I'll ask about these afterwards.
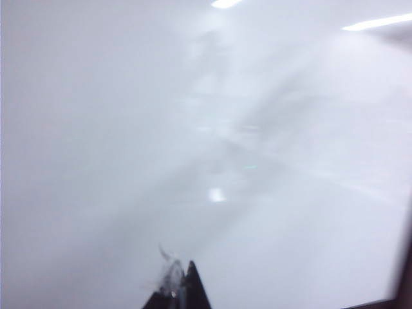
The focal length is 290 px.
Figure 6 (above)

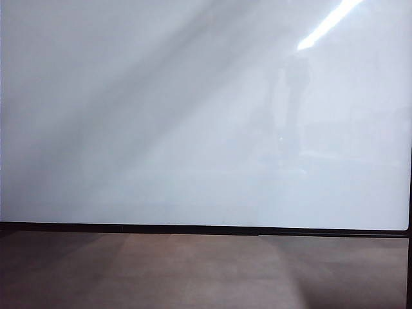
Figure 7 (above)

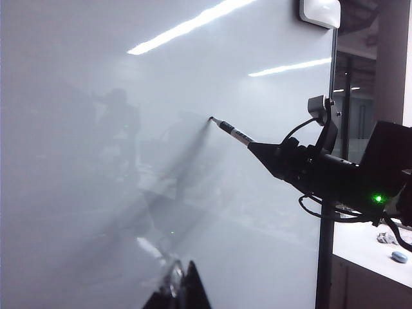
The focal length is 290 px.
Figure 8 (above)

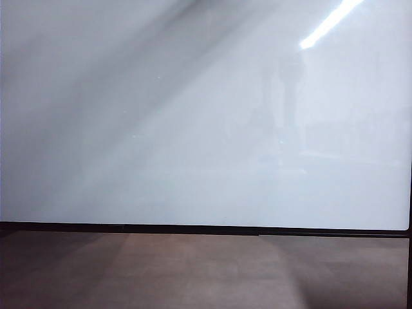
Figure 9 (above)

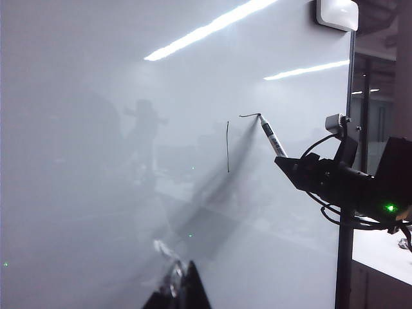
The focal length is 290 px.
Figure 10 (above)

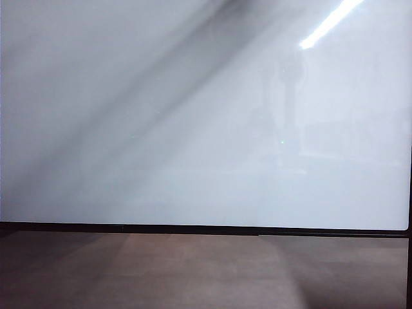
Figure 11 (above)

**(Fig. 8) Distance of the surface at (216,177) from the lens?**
~56.0 cm.

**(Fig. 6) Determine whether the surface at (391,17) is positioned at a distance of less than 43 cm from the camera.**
No.

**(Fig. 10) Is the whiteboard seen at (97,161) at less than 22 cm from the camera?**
No.

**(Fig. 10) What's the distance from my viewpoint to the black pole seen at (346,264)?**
~72.3 cm.

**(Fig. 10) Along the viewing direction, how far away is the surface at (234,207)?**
~56.6 cm.

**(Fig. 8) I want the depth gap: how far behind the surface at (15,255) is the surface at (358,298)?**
~111.6 cm.

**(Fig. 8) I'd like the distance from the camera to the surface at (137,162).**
~47.2 cm.

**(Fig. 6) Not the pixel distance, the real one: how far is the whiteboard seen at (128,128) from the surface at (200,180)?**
~13.8 cm.

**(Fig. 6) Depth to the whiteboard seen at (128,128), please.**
~43.3 cm.

